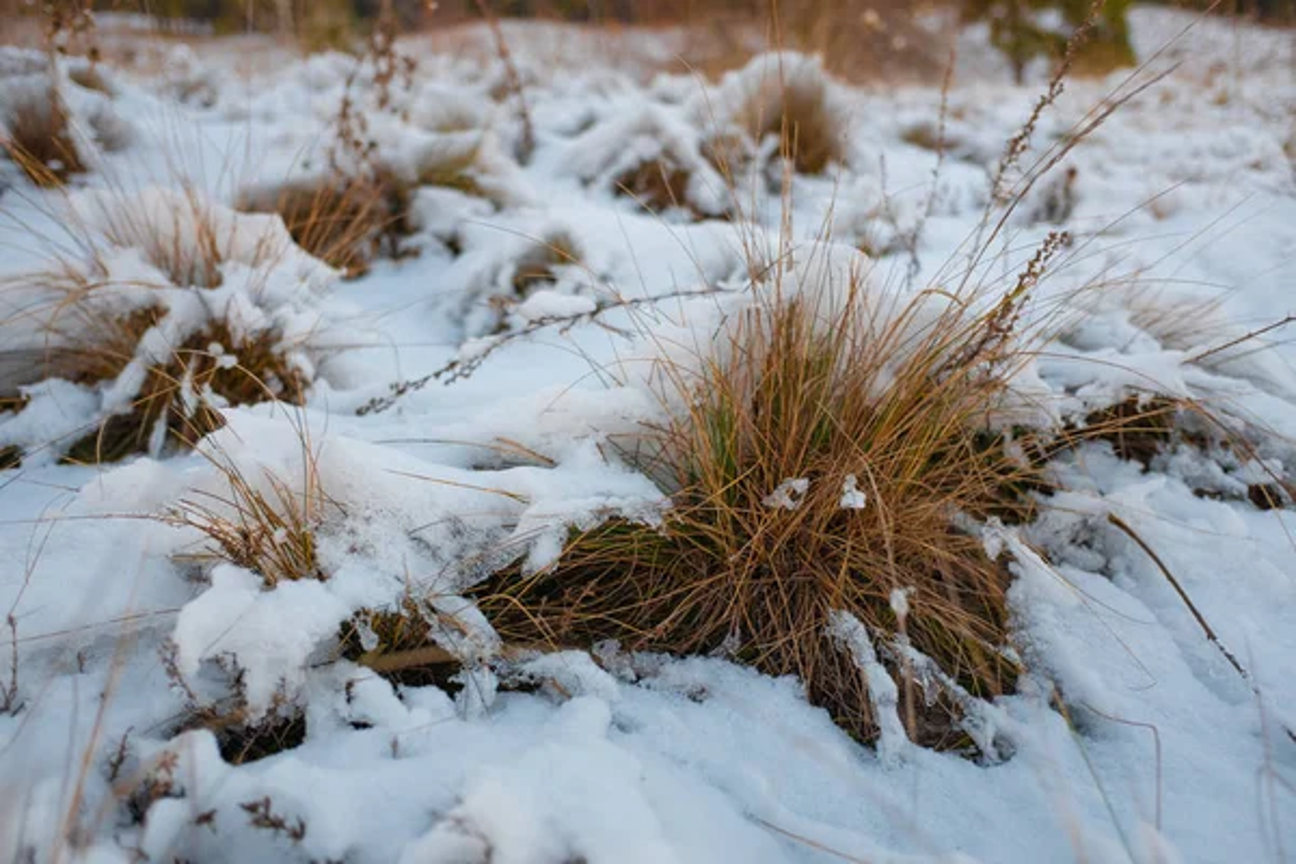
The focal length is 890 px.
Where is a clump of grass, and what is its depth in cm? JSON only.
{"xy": [817, 515], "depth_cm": 56.7}
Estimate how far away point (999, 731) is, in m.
0.539
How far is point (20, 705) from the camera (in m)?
0.484
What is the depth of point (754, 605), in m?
0.584
